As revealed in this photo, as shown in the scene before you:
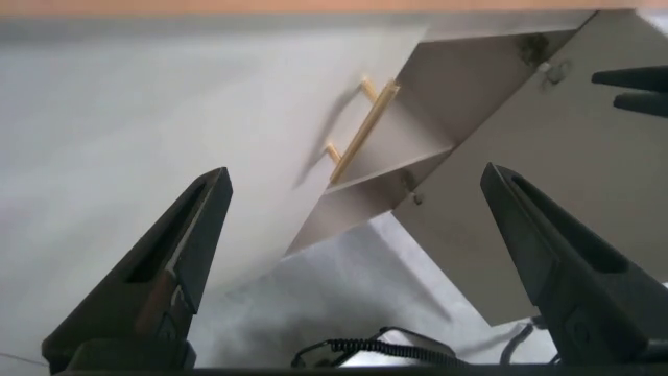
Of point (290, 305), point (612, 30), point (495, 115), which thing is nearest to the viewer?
point (612, 30)

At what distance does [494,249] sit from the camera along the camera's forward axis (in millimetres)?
783

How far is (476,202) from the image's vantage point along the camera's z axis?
76.3 cm

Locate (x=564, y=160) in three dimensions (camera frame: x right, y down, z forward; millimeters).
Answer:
(415, -60, 600)

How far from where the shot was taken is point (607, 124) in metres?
0.532

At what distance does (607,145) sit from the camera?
544 millimetres

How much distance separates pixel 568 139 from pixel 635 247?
8.62 inches

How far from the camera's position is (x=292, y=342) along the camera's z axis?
0.826 m

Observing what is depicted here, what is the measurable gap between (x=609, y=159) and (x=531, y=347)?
0.719 m

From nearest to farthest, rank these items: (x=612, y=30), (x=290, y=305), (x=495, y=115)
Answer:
(x=612, y=30) → (x=495, y=115) → (x=290, y=305)

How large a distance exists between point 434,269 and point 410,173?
0.358 meters

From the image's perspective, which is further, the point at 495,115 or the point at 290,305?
the point at 290,305

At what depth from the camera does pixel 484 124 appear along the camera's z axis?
680 millimetres

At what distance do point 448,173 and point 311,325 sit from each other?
1.648 feet

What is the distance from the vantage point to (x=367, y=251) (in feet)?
3.330

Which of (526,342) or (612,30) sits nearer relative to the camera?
(612,30)

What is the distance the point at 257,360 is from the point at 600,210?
2.500 feet

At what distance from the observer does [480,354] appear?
0.965 meters

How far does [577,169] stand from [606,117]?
0.100m

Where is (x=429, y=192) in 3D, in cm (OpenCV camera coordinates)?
(24.4, -0.3, 85.1)

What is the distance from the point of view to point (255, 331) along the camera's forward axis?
31.80 inches

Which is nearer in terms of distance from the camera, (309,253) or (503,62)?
(503,62)

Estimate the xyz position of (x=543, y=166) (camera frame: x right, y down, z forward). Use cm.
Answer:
(39.5, -5.1, 63.0)
